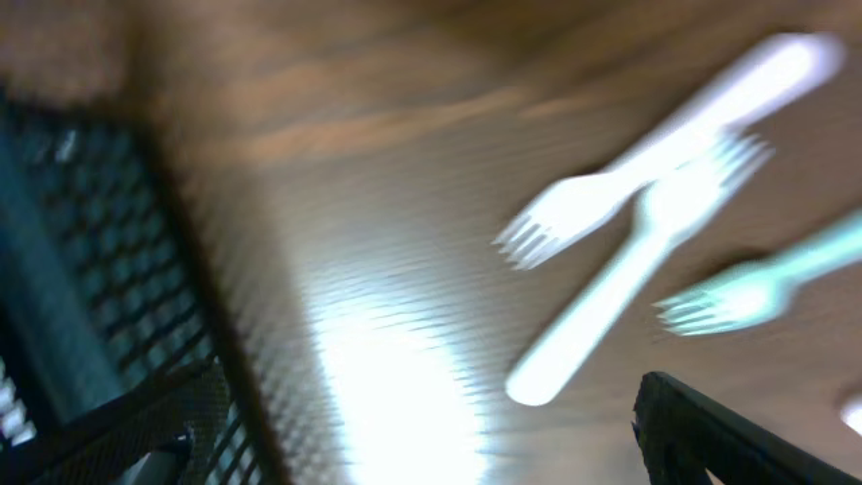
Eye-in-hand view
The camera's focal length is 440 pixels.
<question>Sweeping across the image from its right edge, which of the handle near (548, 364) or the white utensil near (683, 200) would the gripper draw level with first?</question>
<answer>the white utensil</answer>
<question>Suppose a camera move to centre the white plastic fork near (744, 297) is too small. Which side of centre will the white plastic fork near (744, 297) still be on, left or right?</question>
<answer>right</answer>
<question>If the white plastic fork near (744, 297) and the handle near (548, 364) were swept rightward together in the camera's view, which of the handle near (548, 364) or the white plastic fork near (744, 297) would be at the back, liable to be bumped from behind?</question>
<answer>the handle</answer>
